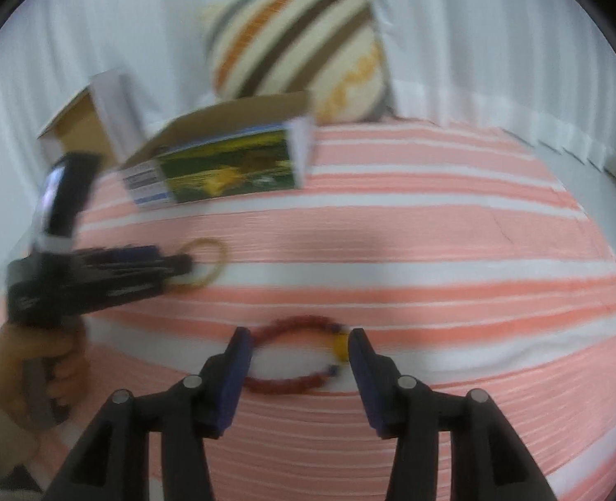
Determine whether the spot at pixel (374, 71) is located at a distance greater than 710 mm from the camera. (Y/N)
N.

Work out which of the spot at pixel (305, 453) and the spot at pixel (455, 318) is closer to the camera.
spot at pixel (305, 453)

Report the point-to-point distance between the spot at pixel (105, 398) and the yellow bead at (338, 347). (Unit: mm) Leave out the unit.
191

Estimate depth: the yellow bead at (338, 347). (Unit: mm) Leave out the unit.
148

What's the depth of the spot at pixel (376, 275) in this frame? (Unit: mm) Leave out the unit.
191

